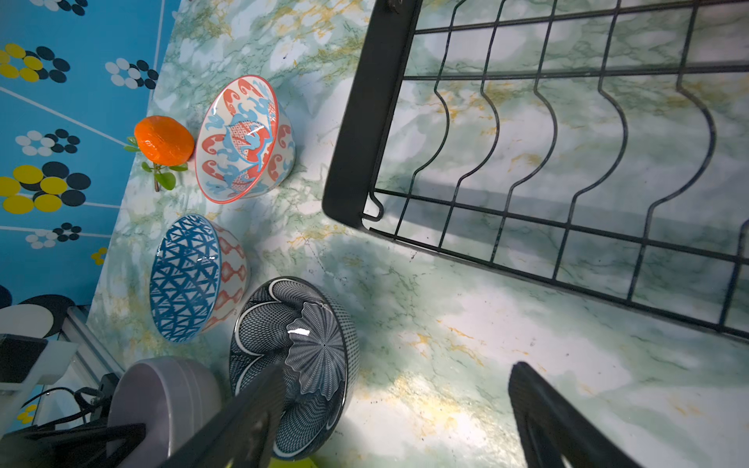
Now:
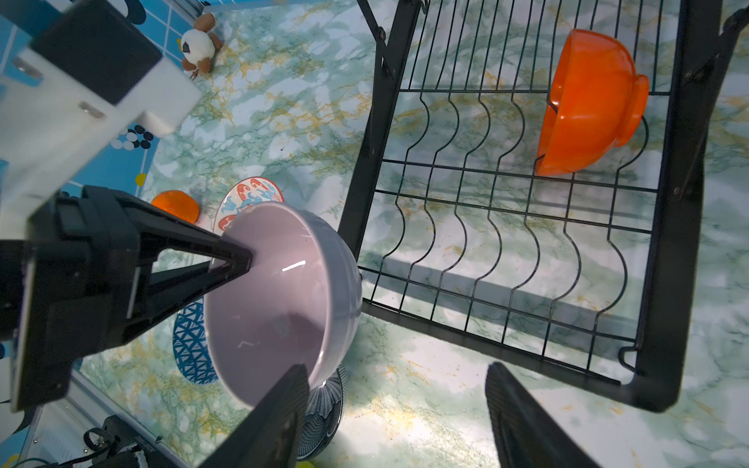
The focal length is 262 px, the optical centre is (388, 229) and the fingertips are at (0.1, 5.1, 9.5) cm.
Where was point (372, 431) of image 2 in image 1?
[395, 425]
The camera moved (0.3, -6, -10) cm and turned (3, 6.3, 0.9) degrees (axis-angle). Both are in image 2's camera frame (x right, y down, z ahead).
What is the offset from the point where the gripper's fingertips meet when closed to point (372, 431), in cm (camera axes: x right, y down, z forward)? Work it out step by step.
In image 1: (395, 425)
Lens distortion: small, but non-square pixels can throw off triangulation
Estimated depth ≈ 29.4 cm
Right of the camera ≈ -1.9 cm
Down from the camera ≈ 21.3 cm
From the fingertips = (right, down, depth) - fingertips = (-1.9, 21.3, 29.4) - (0.1, 5.1, 9.5) = (-2.0, 16.2, 19.9) cm
Is that point where the fingertips would close? no
